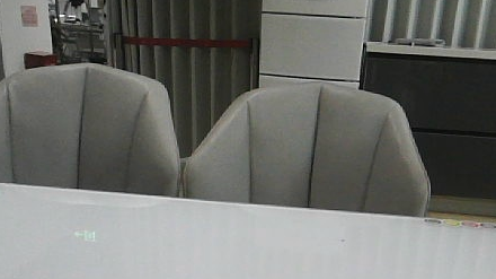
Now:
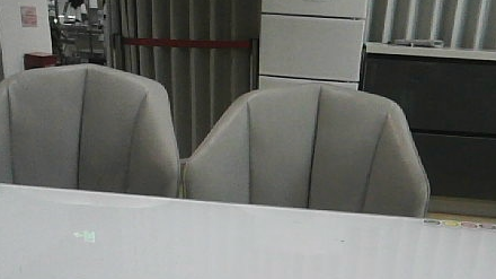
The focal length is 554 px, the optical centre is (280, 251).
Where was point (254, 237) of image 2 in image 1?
[254, 237]
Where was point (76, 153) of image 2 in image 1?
[76, 152]
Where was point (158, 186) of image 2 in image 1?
[158, 186]
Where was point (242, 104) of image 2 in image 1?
[243, 103]
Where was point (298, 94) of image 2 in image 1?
[298, 93]
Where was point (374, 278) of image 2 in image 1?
[375, 277]
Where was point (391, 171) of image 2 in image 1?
[392, 170]
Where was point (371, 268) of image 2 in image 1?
[371, 267]
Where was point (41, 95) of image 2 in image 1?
[41, 94]
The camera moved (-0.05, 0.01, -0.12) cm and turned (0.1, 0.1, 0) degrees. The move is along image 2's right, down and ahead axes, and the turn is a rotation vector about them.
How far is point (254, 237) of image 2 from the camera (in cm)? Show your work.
In image 1: (254, 237)
Lens distortion: small
Corrected for the turn = (254, 237) rotated by (-0.1, -0.1, 0) degrees = (253, 238)
Shift in x = 253 − 254 = -1 px, too small to triangulate
Estimated depth ≈ 75.8 cm
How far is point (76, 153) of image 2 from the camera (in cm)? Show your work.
In image 1: (76, 152)
Lens distortion: small
Corrected for the turn = (76, 152) rotated by (-0.1, -0.1, 0) degrees = (75, 153)
Shift in x = 75 − 76 = -1 px, too small to triangulate
Estimated depth ≈ 120.5 cm
